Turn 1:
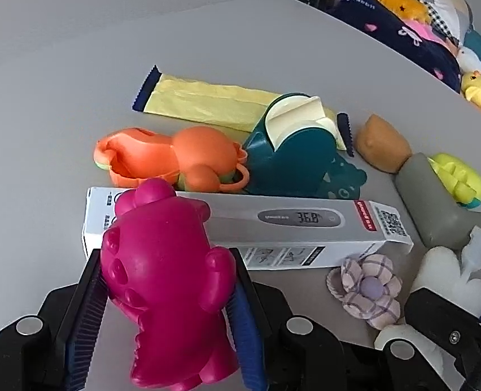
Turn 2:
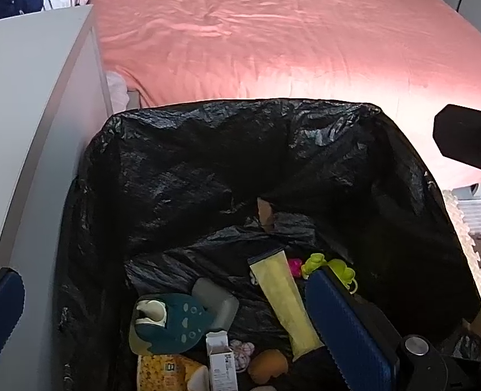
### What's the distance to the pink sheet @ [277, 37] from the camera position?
about 87.1 cm

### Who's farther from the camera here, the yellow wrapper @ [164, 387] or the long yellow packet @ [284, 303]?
the long yellow packet

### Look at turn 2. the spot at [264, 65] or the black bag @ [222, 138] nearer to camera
the black bag @ [222, 138]

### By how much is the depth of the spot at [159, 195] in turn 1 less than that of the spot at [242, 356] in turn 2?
28.2 cm

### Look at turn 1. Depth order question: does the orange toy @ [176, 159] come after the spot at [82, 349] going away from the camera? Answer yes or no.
yes

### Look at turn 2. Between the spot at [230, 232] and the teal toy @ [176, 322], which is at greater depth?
the spot at [230, 232]

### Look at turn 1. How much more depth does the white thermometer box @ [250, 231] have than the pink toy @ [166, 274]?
about 5.7 cm

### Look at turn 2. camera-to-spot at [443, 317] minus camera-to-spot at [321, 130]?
about -9.8 cm

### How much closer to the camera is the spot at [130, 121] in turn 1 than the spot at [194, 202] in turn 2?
20.4 cm

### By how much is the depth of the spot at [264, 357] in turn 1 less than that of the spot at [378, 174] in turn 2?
29.3 cm

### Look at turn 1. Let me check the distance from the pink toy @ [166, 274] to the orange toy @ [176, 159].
about 8.6 cm

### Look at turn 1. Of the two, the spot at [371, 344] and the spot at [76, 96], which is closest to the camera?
the spot at [371, 344]

